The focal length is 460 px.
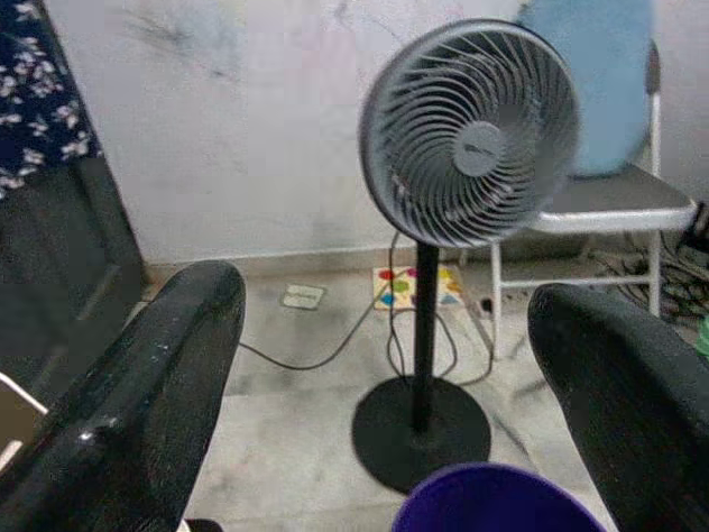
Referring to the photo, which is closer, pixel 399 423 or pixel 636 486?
pixel 636 486

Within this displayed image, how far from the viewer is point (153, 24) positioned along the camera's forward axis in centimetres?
104.1

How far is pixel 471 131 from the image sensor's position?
1.668 feet

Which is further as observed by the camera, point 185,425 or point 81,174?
point 81,174

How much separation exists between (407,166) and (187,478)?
480mm

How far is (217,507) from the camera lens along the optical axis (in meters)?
0.842

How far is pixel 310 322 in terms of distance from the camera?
1217 mm

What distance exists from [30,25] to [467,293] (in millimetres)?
1131

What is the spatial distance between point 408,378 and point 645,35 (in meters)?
0.930

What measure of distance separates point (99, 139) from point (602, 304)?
4.348 feet

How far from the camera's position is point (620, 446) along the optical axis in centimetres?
7.1

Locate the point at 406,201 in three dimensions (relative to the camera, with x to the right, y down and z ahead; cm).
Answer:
(6.1, -7.6, 53.8)

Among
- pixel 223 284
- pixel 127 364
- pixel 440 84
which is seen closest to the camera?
pixel 127 364

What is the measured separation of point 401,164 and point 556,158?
0.632 ft

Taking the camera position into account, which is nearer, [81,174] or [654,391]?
[654,391]

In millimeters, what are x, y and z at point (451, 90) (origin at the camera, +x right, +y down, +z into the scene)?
(105, -191, 495)

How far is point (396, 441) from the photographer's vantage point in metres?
0.913

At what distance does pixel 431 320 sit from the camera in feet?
2.551

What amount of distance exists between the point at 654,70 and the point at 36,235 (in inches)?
54.72

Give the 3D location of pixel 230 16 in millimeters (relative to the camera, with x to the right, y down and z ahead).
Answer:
(-285, -573, 1045)

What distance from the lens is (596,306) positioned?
0.082 metres

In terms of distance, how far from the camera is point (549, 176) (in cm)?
55.1

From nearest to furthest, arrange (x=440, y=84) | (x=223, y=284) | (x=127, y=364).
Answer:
(x=127, y=364) → (x=223, y=284) → (x=440, y=84)
